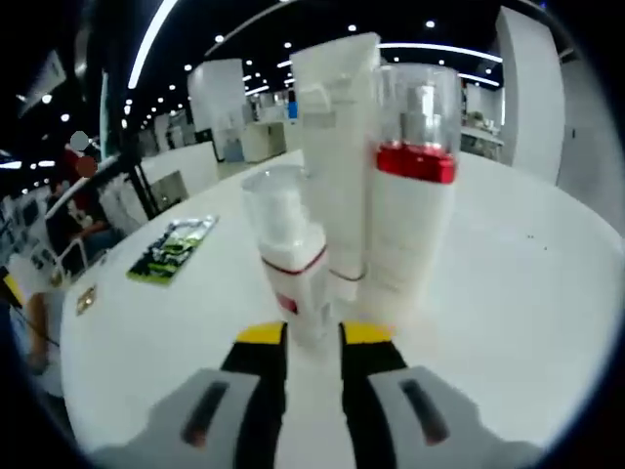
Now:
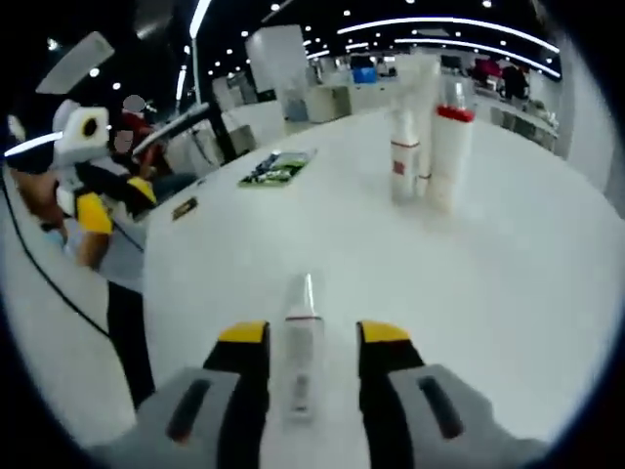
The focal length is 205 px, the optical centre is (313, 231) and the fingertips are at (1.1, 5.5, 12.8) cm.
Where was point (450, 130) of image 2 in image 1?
[413, 193]
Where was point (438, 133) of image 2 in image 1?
[380, 194]
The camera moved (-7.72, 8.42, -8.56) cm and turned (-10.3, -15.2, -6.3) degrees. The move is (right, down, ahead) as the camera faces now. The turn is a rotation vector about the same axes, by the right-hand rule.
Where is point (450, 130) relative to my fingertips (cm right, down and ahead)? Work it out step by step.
Same point in image 1: (413, 193)
Lens distortion: too large to triangulate
Depth by eye: about 15.2 cm
Right of the camera: about 13.7 cm
Down from the camera: about -10.2 cm
Offset = (right, down, depth) - fingertips = (13.7, -10.2, 15.2) - (1.1, 5.5, 12.8) = (12.6, -15.7, 2.4) cm
If I closed now, would that point be between the fingertips? no
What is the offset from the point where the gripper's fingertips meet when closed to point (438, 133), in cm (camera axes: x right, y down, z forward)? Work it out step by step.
Same point in image 1: (380, 194)
Lens distortion: too large to triangulate
Depth by eye: about 16.8 cm
Right of the camera: about 13.2 cm
Down from the camera: about -10.4 cm
Offset = (right, down, depth) - fingertips = (13.2, -10.4, 16.8) - (1.1, 5.5, 12.8) = (12.1, -15.9, 4.0) cm
If I closed now, would that point be between the fingertips? no
